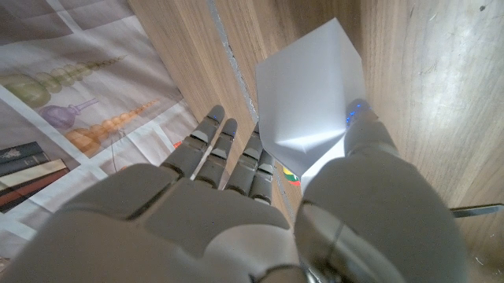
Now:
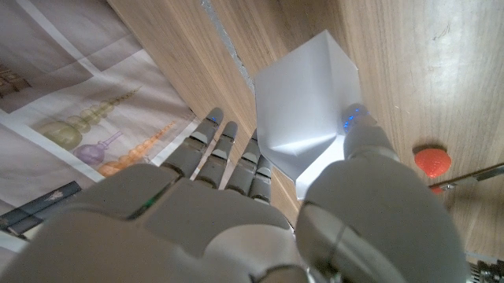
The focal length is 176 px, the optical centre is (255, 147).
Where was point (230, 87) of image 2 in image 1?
[219, 76]
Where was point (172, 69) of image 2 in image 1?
[164, 44]
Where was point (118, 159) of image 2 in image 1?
[90, 128]
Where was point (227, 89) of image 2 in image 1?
[216, 77]
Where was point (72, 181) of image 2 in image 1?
[33, 142]
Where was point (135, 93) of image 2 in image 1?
[118, 61]
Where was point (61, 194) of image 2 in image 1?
[19, 153]
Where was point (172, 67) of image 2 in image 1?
[163, 42]
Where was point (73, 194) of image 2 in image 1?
[32, 156]
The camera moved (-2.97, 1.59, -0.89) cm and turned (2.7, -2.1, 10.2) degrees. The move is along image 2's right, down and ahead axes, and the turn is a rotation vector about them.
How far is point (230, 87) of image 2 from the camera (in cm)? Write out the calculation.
Same point in image 1: (219, 76)
Lens distortion: small, but non-square pixels can throw off triangulation
Depth by eye ~ 39.8 cm
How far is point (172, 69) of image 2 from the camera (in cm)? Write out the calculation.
Same point in image 1: (164, 44)
Lens distortion: small, but non-square pixels can throw off triangulation
Depth by eye ~ 46.4 cm
